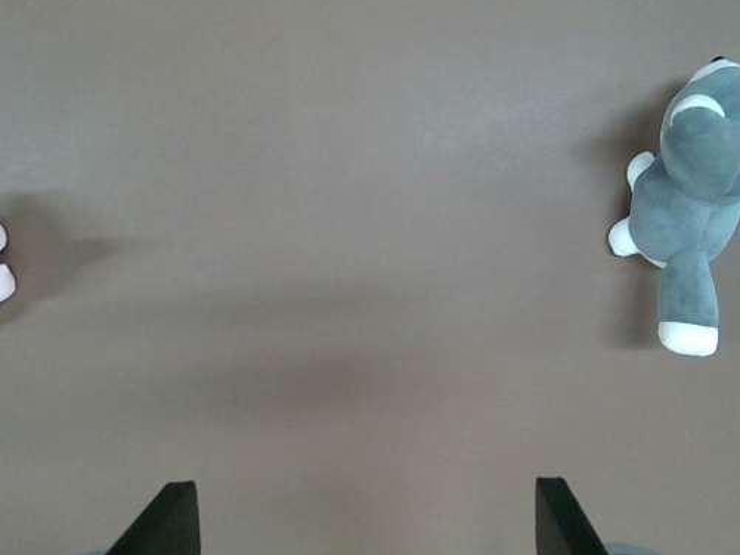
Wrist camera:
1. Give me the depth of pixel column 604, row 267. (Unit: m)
Approximately 0.617 m.
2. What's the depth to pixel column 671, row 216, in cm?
Approximately 52.3 cm.
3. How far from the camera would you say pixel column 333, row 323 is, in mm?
Approximately 650 mm.
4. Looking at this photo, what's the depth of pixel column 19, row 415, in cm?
Approximately 69.5 cm.
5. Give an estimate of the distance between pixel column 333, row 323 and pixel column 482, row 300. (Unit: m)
Approximately 0.169 m.
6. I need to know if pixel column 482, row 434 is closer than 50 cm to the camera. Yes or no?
No.
